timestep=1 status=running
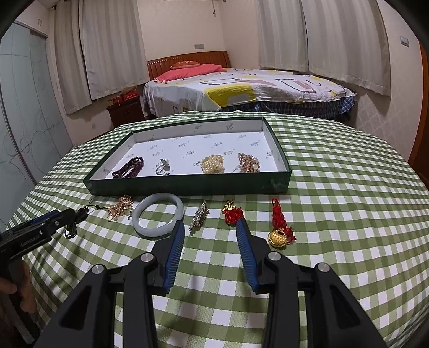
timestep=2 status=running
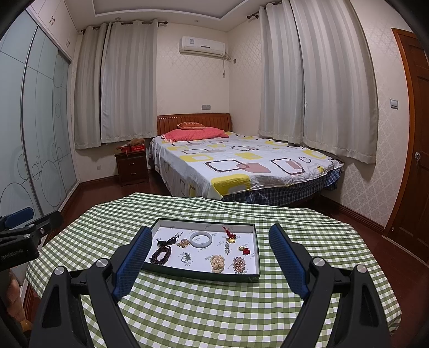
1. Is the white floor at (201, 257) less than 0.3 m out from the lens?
no
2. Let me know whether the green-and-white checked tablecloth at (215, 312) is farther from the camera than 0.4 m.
no
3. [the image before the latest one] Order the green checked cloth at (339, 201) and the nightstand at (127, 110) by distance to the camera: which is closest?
the green checked cloth
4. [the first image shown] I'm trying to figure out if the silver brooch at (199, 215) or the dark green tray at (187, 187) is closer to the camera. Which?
the silver brooch
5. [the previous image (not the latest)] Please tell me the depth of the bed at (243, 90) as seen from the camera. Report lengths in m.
0.634 m
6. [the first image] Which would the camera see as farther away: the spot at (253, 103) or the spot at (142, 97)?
the spot at (142, 97)
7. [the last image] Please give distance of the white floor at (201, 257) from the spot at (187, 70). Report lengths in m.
2.991 m
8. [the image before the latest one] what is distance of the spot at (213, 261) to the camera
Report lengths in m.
0.148 m
